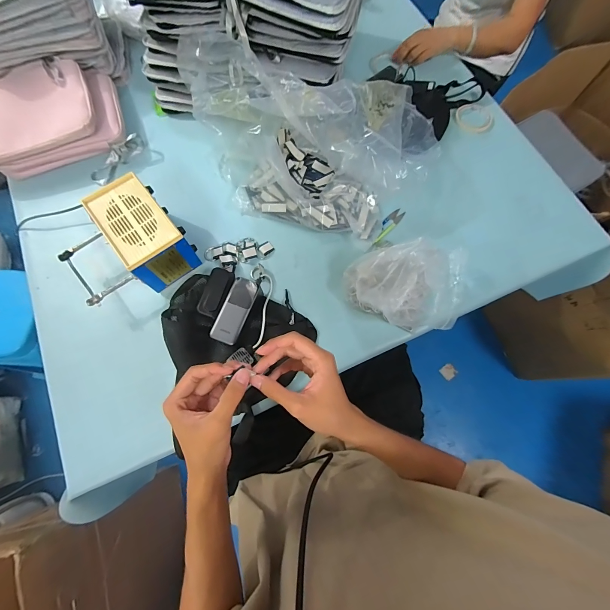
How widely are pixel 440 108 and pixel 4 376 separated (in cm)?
180.4

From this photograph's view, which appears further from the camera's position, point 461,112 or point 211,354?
point 461,112

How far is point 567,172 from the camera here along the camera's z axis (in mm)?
931

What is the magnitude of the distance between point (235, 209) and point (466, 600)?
704mm

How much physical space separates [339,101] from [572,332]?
1.032 meters

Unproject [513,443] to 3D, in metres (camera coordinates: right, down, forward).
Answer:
(0.881, 0.587, 1.243)

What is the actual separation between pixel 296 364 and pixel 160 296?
38.5 centimetres

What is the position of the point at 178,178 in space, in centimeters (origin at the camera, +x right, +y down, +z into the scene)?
(-30.8, -30.8, 71.4)

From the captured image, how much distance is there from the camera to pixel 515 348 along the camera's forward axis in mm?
1172

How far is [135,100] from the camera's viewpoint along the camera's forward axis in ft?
2.567

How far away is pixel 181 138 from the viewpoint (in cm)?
75.1

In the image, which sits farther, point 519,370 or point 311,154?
point 519,370

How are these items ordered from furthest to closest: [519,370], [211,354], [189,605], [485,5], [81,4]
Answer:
[519,370], [485,5], [81,4], [211,354], [189,605]

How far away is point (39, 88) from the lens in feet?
2.183

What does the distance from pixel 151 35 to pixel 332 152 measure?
1.585 ft

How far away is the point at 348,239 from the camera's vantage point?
25.73 inches

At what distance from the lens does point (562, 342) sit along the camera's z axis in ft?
3.269

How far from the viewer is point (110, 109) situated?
698 mm

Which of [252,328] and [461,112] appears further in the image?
[461,112]

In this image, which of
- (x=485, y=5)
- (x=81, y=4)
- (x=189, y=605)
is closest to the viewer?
(x=189, y=605)

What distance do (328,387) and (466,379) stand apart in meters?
1.261

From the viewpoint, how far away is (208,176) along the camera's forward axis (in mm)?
713

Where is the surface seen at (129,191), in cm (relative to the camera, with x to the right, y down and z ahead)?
(-33.1, -21.3, 55.4)
